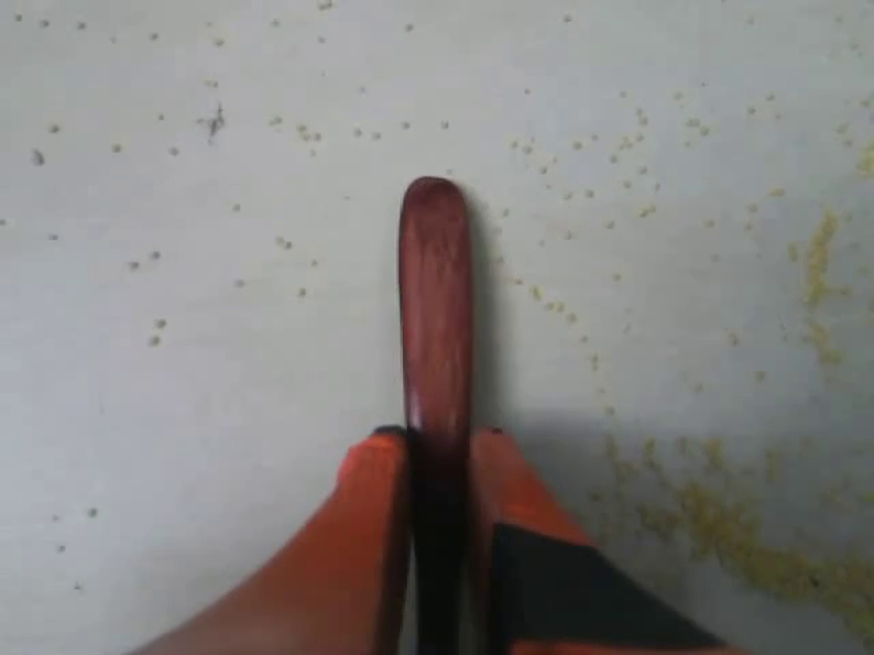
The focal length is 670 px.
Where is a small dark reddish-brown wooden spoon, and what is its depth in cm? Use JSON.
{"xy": [434, 279], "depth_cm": 11.5}
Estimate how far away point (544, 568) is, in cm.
7.5
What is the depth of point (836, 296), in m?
0.138
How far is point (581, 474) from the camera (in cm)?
13.1
